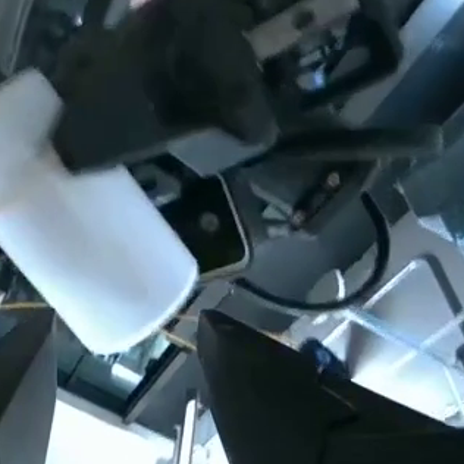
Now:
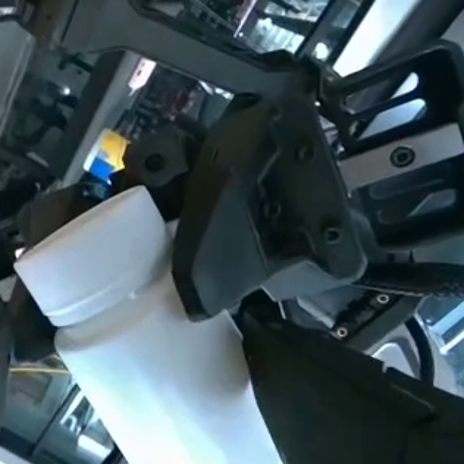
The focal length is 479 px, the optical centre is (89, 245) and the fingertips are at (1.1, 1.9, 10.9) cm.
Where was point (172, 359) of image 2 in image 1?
[74, 213]
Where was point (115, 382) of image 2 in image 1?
[29, 242]
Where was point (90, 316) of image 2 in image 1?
out of view
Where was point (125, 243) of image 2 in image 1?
[17, 119]
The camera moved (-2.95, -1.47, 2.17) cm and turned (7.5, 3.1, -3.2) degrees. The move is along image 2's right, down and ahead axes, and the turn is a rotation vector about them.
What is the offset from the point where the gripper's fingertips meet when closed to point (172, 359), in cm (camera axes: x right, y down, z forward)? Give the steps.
Same point in image 1: (74, 213)
Lens distortion: small
Corrected for the turn = (74, 213) rotated by (-7.5, -3.1, 3.2) degrees = (48, 274)
Parallax in x = 48 − 172 = -124 px
Pixels from centre = 48 − 89 = -41 px
Depth = (focal length × move right − pixels from centre × move ahead) ÷ parallax = (479 × (-2.95) − (-41) × 2.17) ÷ (-124) = (-1413.05 − (-88.97)) ÷ (-124) = -1324.08 ÷ (-124) = 10.7 cm
Right of the camera = (x − centre x) × depth ÷ focal length = (172 − 89) × 10.7 ÷ 479 = 1.9 cm
Down from the camera = (y − centre y) × depth ÷ focal length = (359 − 245) × 10.7 ÷ 479 = 2.5 cm
From the fingertips = (right, down, depth) − fingertips = (1.9, 2.5, 10.7) − (1.1, 1.9, 10.9) = (0.8, 0.6, -0.2) cm
Is that point where the fingertips would close? yes
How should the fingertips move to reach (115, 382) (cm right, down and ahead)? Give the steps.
Same point in image 1: (29, 242)
Lens distortion: small
Corrected for the turn = (29, 242) rotated by (-7.5, -3.1, 3.2) degrees = (0, 301)
Parallax in x = 0 − 115 = -115 px
Pixels from centre = 0 − 89 = -89 px
Depth = (focal length × move right − pixels from centre × move ahead) ÷ parallax = (479 × (-2.95) − (-89) × 2.17) ÷ (-115) = (-1413.05 − (-193.13)) ÷ (-115) = -1219.92 ÷ (-115) = 10.6 cm
Right of the camera = (x − centre x) × depth ÷ focal length = (115 − 89) × 10.6 ÷ 479 = 0.6 cm
Down from the camera = (y − centre y) × depth ÷ focal length = (382 − 245) × 10.6 ÷ 479 = 3.0 cm
From the fingertips = (right, down, depth) − fingertips = (0.6, 3.0, 10.6) − (1.1, 1.9, 10.9) = (-0.5, 1.1, -0.3) cm
Is that point where the fingertips would close? yes
